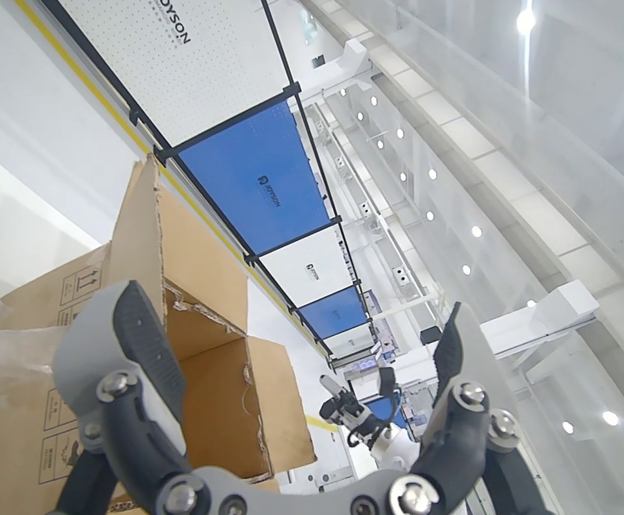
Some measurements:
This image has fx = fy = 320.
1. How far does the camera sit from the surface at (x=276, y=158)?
2.759 m.
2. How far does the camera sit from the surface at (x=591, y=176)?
4.305 m.
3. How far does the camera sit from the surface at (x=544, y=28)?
4.164 m.
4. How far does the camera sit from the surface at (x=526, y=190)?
5.114 m.
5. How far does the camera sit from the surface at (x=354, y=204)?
7.270 m.
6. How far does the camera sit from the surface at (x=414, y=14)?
6.136 m.
